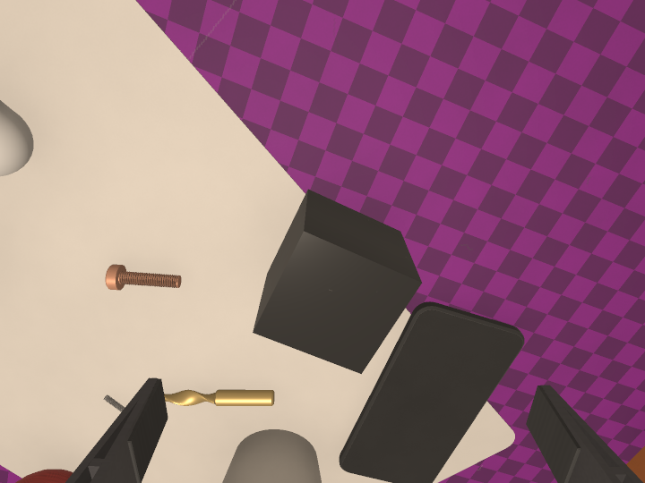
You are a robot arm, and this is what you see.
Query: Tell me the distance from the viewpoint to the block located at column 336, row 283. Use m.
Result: Approximately 0.198 metres
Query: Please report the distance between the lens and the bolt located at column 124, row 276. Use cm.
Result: Approximately 25.4 centimetres
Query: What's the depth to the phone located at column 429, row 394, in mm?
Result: Approximately 294 millimetres
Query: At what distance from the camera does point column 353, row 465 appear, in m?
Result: Approximately 0.324 metres
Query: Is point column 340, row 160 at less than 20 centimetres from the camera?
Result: No
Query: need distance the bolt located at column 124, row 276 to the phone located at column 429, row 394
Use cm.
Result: Approximately 21.3 centimetres
